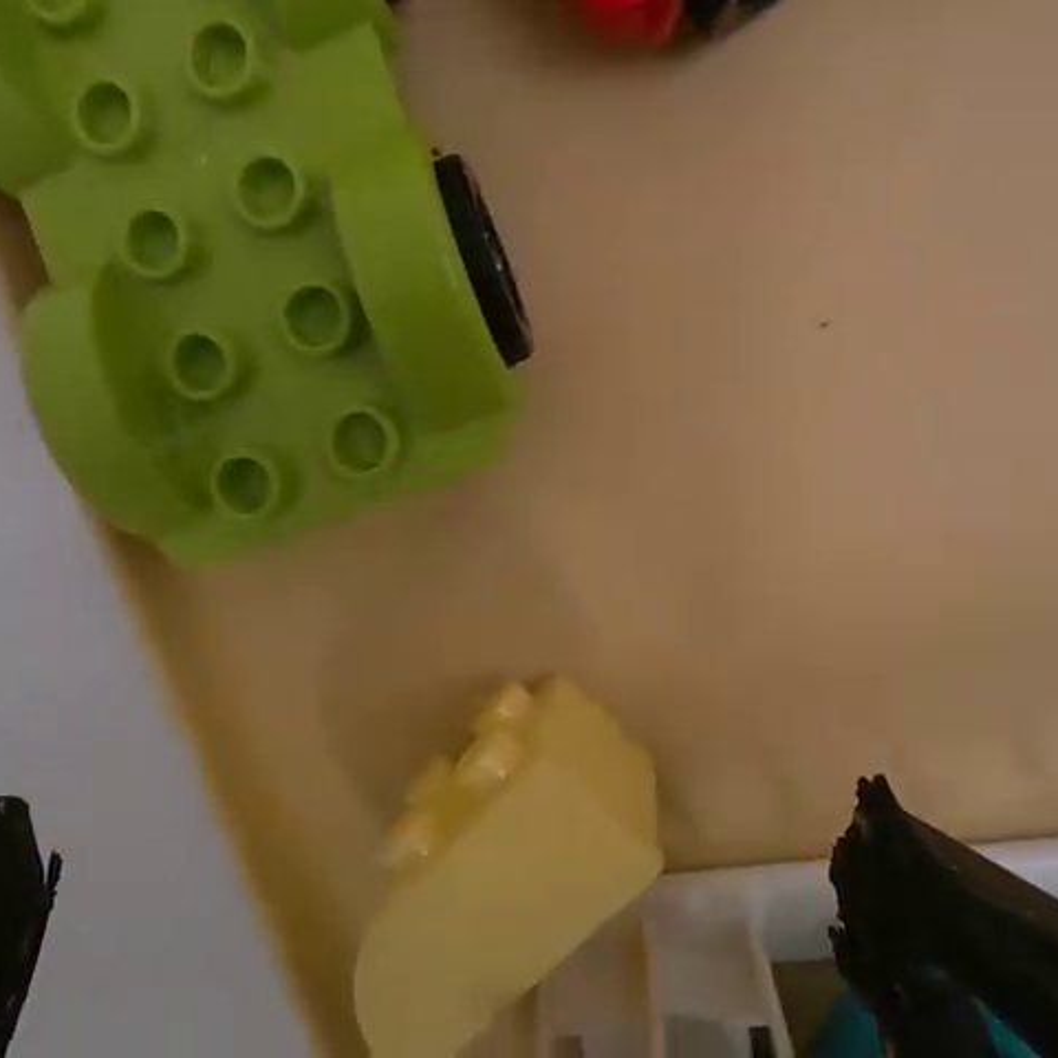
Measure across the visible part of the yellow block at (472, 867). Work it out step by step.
True size ≈ 3.1 cm
Edge pixels: (407, 802), (564, 960)
Size in pixels = √((564 - 407)² + (960 - 802)²) = 223 px
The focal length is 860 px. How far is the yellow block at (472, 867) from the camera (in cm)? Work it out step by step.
Depth = focal length · true size / size in pixels = 860 · 3.1 / 223 = 12.0 cm
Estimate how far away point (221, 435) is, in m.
0.12
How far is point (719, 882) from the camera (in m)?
0.13
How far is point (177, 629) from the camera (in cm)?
13.9
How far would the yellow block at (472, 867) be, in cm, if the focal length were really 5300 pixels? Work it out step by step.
Depth = focal length · true size / size in pixels = 5300 · 3.1 / 223 = 73.7 cm
